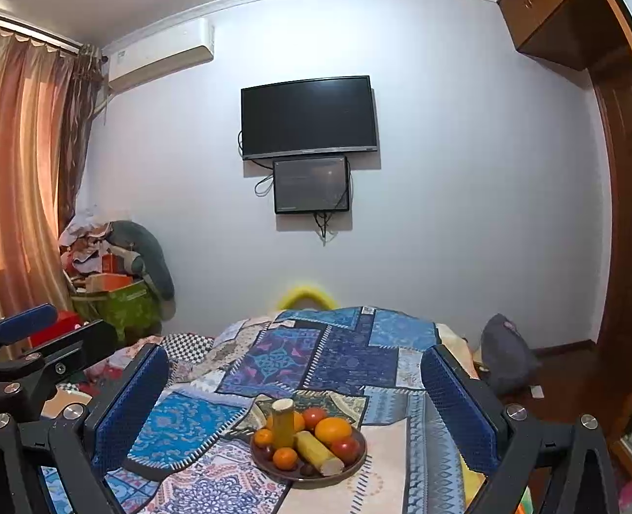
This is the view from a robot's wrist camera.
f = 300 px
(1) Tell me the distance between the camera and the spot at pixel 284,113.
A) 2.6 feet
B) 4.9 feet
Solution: B) 4.9 feet
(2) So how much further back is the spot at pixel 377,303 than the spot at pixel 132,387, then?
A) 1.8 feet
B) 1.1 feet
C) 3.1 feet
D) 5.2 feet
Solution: D) 5.2 feet
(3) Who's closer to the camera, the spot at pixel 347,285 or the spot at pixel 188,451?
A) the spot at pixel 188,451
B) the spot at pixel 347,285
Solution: A) the spot at pixel 188,451
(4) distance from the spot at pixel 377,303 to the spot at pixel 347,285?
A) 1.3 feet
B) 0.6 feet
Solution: B) 0.6 feet
